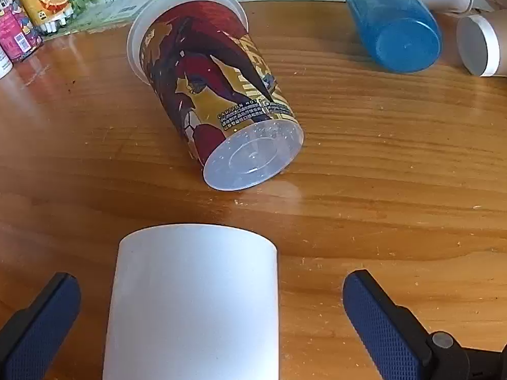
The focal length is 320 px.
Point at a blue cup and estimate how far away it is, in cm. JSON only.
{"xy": [396, 27], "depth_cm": 17.6}
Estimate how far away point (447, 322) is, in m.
0.107
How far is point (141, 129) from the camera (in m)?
0.236
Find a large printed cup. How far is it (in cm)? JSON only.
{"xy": [192, 48], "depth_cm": 15.7}
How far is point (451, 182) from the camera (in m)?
0.148
